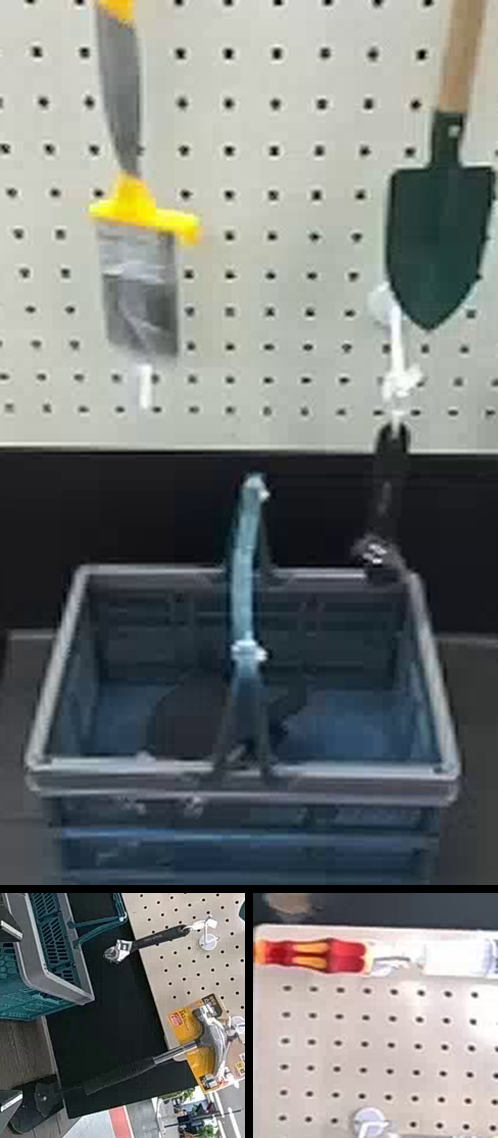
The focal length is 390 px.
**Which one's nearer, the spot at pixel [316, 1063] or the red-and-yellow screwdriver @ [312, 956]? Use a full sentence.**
Of the two, the spot at pixel [316, 1063] and the red-and-yellow screwdriver @ [312, 956], the one nearest the camera is the red-and-yellow screwdriver @ [312, 956].

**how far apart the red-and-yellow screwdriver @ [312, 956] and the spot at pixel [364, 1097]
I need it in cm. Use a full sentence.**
The straight-line distance between the red-and-yellow screwdriver @ [312, 956] and the spot at pixel [364, 1097] is 18.5 centimeters.

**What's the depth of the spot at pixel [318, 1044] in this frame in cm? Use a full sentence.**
The distance between the lens and the spot at pixel [318, 1044] is 42.7 centimeters.

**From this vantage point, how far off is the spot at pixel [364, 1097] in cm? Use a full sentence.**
The distance from the camera to the spot at pixel [364, 1097] is 44.0 centimeters.

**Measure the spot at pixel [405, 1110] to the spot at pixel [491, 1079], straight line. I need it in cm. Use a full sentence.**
The spot at pixel [491, 1079] lies at a distance from the spot at pixel [405, 1110] of about 9.9 centimeters.

